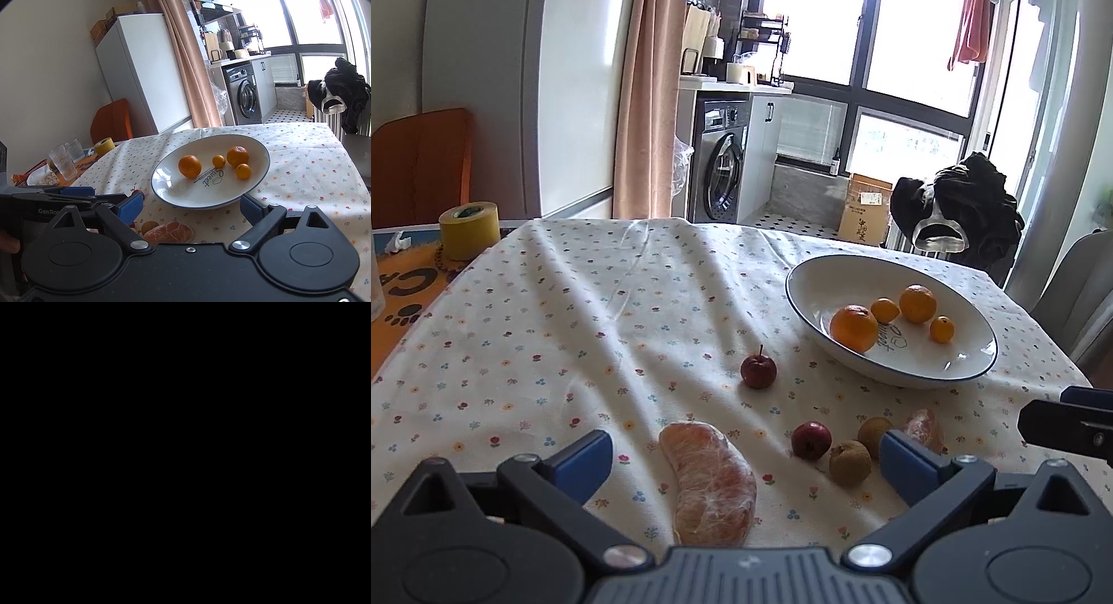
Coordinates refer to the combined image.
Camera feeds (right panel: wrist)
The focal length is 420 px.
Guess how far the point at (x=486, y=243) is from the lens.
Options: 0.434 m | 0.188 m | 0.285 m
0.434 m
What's the length of the vector from the yellow tape roll at (x=469, y=229) to the point at (x=494, y=343)?
Options: 0.204 m | 0.100 m | 0.049 m
0.204 m
What is the true 3D distance from the white plate at (x=966, y=364) to the wrapped peeled segment at (x=709, y=483)?
Options: 0.256 m | 0.442 m
0.256 m
From the camera, how far is the wrapped peeled segment at (x=709, y=483)?
Options: 0.419 m | 0.208 m | 0.104 m | 0.051 m
0.208 m
Relative to the camera, is the yellow tape roll at (x=469, y=229) nearer than the white plate at (x=966, y=364)?
Options: Yes | No
No
What's the camera depth reading for the point at (x=485, y=165)?
Options: 0.566 m | 0.891 m
0.891 m
distance camera the point at (x=1054, y=389)
Options: 0.533 m | 0.335 m | 0.847 m | 1.346 m
0.335 m
Where along the depth axis is the point at (x=733, y=216), counting from the camera?
Options: 2.282 m | 4.619 m | 9.349 m
2.282 m
